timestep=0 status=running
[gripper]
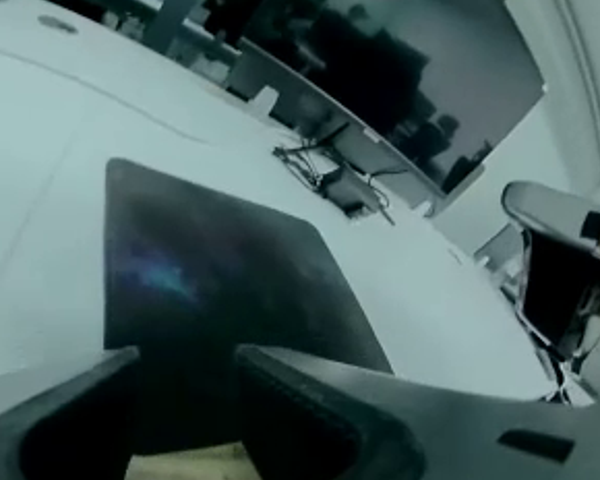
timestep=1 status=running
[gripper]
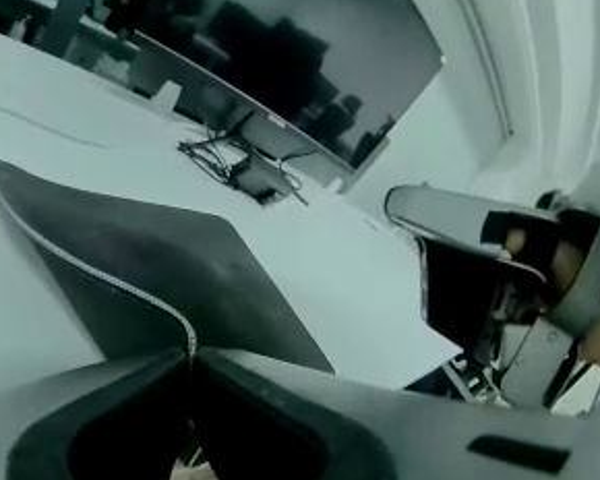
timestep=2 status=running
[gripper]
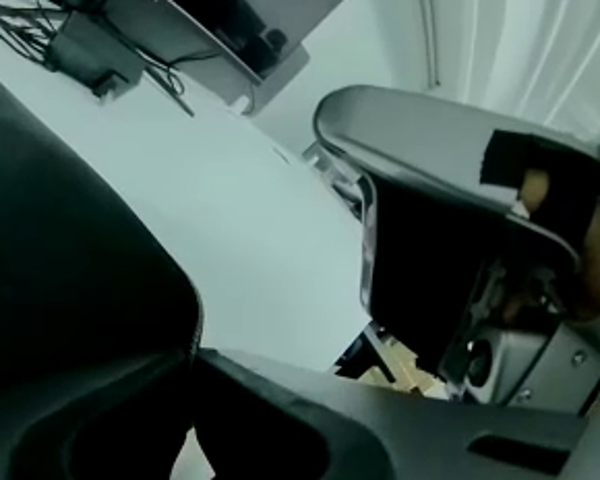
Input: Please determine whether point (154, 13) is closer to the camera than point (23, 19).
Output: no
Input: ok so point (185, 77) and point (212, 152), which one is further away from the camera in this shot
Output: point (185, 77)
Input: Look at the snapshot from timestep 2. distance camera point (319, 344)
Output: 302 mm
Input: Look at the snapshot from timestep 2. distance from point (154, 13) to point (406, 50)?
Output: 1605 mm
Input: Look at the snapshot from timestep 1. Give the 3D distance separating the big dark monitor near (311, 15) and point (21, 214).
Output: 506 mm
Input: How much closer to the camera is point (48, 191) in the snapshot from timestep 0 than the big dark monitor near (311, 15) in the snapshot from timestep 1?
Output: 301 mm
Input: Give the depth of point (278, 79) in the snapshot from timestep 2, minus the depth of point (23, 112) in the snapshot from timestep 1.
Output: 547 mm
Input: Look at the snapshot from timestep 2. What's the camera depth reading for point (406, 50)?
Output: 1606 mm
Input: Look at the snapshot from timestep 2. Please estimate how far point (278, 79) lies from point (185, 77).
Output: 271 mm
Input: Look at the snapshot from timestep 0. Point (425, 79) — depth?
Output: 537 mm
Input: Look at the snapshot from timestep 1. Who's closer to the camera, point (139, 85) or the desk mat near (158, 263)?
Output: the desk mat near (158, 263)
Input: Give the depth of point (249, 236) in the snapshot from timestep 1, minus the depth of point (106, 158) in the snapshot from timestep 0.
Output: 165 mm
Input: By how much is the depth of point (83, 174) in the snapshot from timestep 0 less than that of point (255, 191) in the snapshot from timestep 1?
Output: 297 mm
